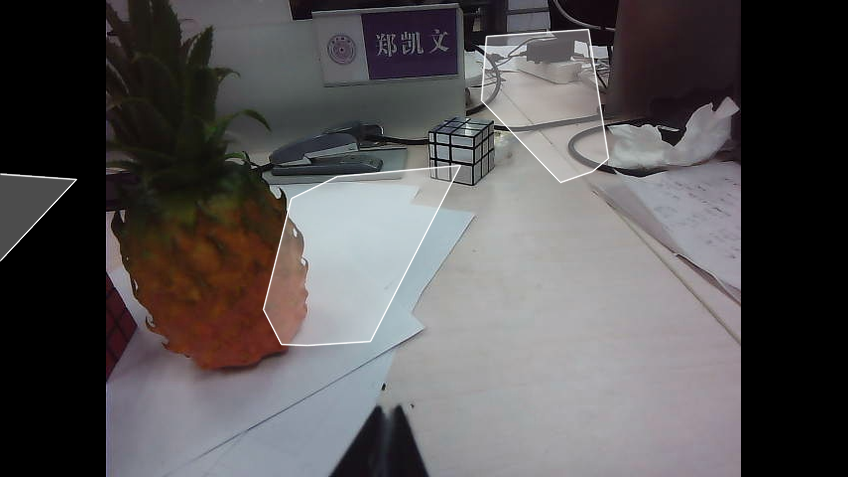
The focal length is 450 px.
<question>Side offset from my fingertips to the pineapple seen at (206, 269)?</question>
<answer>About 0.115 metres to the left, I think.</answer>
